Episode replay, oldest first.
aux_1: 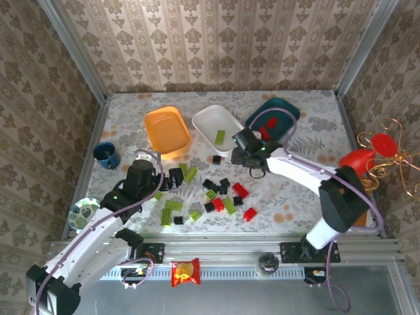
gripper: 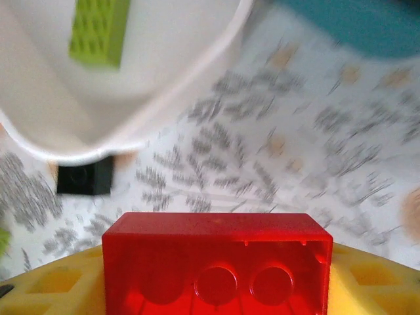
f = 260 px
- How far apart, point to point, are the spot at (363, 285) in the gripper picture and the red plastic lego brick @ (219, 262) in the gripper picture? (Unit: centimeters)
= 3.5
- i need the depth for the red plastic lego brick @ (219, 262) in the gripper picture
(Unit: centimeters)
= 6.8
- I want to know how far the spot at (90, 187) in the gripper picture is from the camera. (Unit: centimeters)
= 17.5
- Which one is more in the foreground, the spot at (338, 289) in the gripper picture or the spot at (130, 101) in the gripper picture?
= spot at (338, 289) in the gripper picture
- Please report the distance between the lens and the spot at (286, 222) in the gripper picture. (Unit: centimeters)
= 7.7
